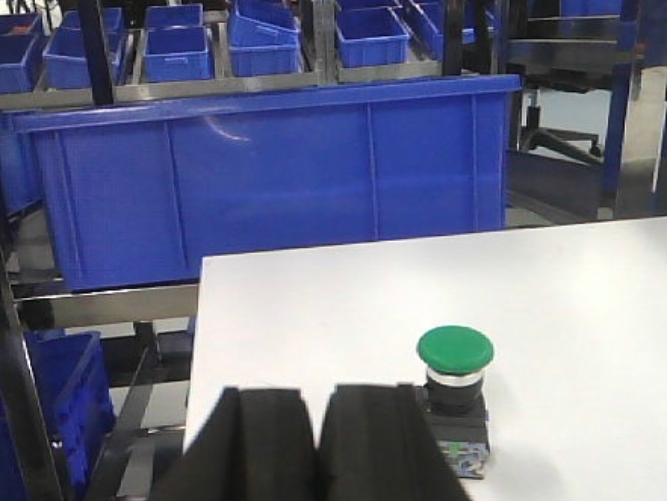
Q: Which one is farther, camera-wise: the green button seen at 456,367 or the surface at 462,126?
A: Ranking the green button seen at 456,367 and the surface at 462,126 by depth, the farther comes out as the surface at 462,126.
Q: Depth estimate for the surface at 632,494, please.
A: The estimated depth of the surface at 632,494 from the camera is 36.8 cm.
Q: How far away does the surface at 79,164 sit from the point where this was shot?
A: The surface at 79,164 lies at roughly 67.0 cm from the camera.
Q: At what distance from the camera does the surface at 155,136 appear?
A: The range from the camera to the surface at 155,136 is 66.7 cm.
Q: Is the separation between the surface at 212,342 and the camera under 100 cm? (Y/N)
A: Y
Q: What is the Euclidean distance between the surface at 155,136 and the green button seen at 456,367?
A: Measured in 3D, the distance from the surface at 155,136 to the green button seen at 456,367 is 40.8 cm.
